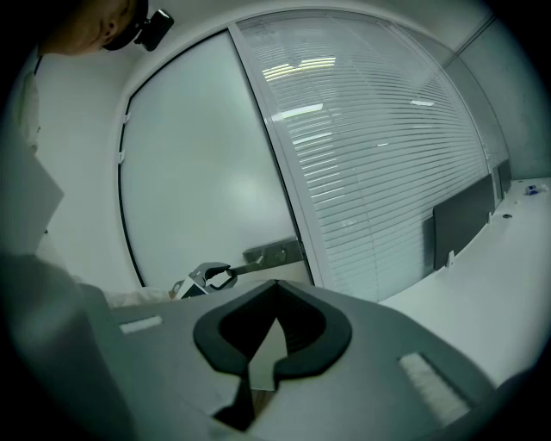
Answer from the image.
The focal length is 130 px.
The distance from the camera to the point at (157, 206) is 42.0 centimetres.
The distance from the camera to the point at (359, 205) is 32.7 centimetres.
The distance between the lens and the point at (261, 208) is 37.4 centimetres.
Along the camera's viewing axis, the point at (308, 172) is 33.6 centimetres out.
Along the camera's viewing axis, the point at (384, 256) is 32.4 centimetres out.
The point at (388, 238) lies at roughly 32.0 centimetres from the camera.
Relative to the camera, the point at (187, 175) sits at a depth of 39.3 centimetres.
